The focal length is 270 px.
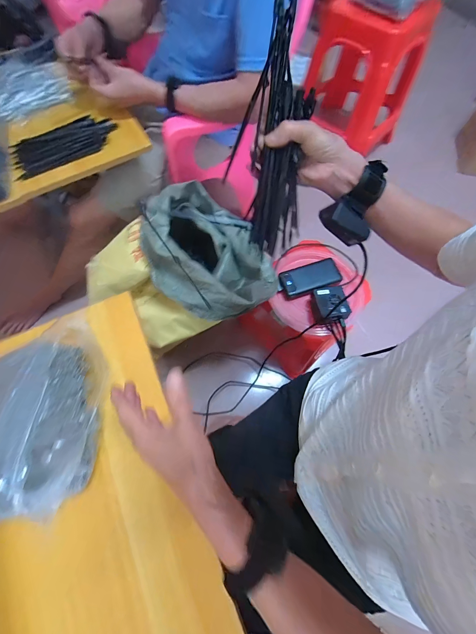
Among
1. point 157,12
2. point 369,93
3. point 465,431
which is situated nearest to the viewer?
point 465,431

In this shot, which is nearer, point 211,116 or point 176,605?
point 176,605

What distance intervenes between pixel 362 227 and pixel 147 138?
54.0cm

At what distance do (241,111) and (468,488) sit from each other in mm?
706

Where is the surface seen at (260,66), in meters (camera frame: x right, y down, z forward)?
(0.044, -0.512, 0.519)

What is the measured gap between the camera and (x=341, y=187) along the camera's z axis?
333 millimetres

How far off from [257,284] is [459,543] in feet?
1.581

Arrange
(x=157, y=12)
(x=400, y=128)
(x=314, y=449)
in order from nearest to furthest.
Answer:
(x=314, y=449) → (x=157, y=12) → (x=400, y=128)

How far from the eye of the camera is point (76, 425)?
0.360 meters

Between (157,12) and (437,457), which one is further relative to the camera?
(157,12)

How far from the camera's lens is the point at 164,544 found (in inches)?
14.43

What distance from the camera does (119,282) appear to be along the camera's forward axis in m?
0.620

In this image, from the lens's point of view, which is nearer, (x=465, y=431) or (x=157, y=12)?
(x=465, y=431)

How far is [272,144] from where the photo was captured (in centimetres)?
30.2

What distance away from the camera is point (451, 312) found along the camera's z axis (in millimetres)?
249

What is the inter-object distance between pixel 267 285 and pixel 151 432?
43.3 centimetres

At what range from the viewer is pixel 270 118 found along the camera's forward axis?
0.971ft

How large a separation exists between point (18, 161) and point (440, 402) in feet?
2.641

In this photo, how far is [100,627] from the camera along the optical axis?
1.074 ft

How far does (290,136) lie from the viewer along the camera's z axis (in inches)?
11.75

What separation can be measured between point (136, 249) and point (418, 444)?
22.86 inches

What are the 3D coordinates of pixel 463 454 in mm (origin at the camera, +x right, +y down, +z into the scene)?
(153, 93, 196)

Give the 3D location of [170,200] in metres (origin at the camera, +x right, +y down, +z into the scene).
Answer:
(-0.147, -0.252, 0.554)
